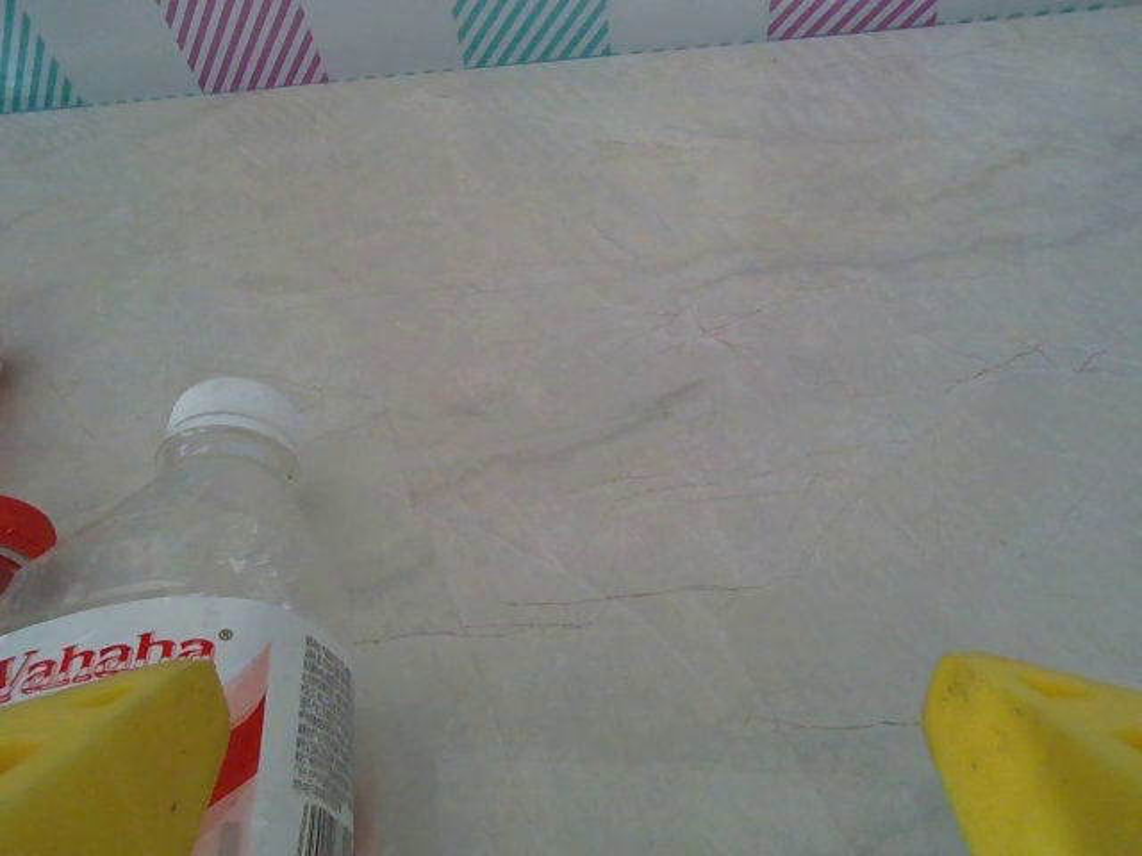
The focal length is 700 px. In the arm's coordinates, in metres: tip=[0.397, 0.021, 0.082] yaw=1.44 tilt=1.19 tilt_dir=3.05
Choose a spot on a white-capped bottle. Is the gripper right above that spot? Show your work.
White-capped bottle: pixel (234, 591)
Where the gripper would land: (611, 822)
Offset right in the image ≈ -0.065 m
Offset up in the image ≈ 0.030 m
Image right, in the arm's axes = (cos(yaw), sin(yaw)) = (cos(1.44), sin(1.44)) = (0.130, 0.991)
Image up, in the arm's axes = (-sin(yaw), cos(yaw)) = (-0.991, 0.130)
Move = offset right × image right + offset up × image up = -0.065 × (0.130, 0.991) + 0.030 × (-0.991, 0.130) = (-0.038, -0.061) m
New position = tip + move = (0.397, 0.021) + (-0.038, -0.061) = (0.359, -0.040) m
Distance to move = √((-0.038)² + (-0.061)²) = 0.072 m
Lined up (within 0.02 m)? 0.072 ≥ 0.02, so no
